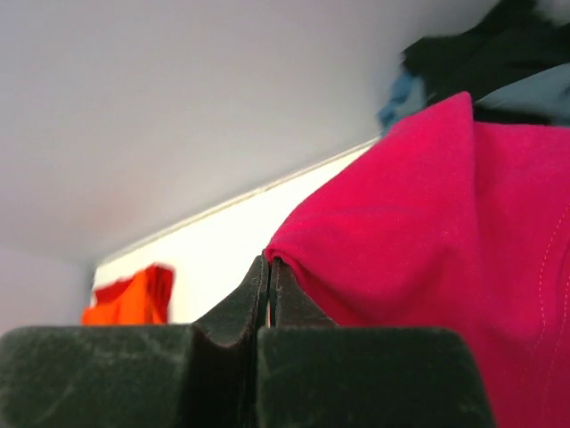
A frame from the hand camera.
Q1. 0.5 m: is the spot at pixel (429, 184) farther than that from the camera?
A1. no

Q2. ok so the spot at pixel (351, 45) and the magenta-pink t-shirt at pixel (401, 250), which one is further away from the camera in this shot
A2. the spot at pixel (351, 45)

